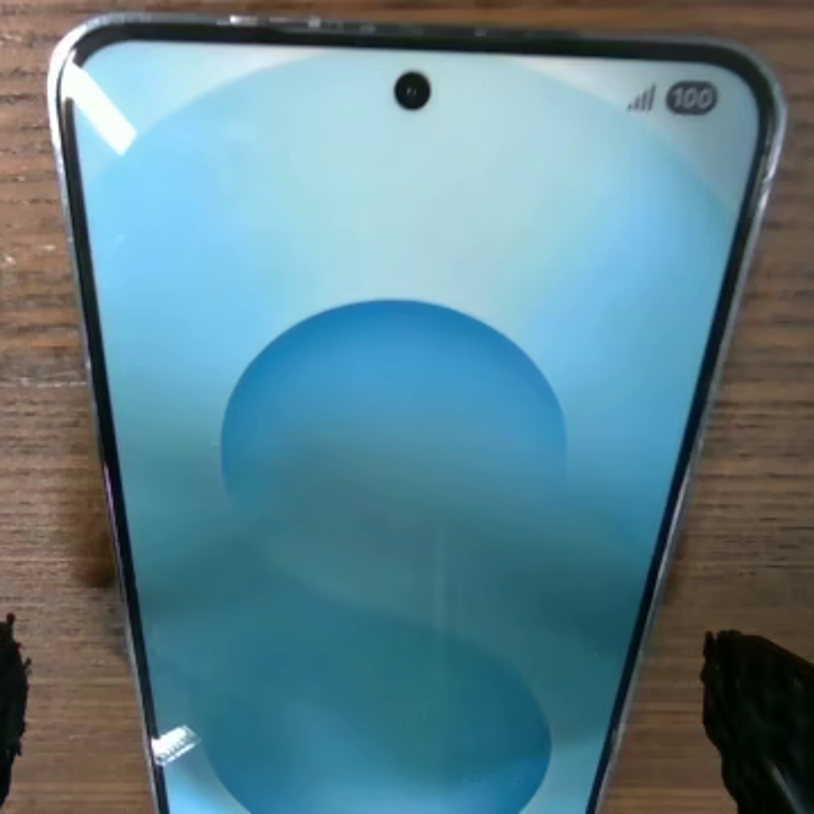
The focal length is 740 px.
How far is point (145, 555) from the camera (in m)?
0.100
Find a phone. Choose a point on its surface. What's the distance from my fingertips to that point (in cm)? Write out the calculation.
Where the fingertips would meet: at (371, 667), depth ≈ 9.5 cm
Phone: at (414, 218), depth ≈ 7.8 cm
Forward = object depth − fingertip depth = 7.8 − 9.5 = -1.7 cm
Right of the fingertips ≈ 0.5 cm
Down from the fingertips ≈ -5.4 cm
Total distance = √(forward² + right² + down²) = √((-1.7)² + 0.5² + (-5.4)²) = 5.7 cm
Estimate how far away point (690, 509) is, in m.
0.103
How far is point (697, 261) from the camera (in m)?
0.080
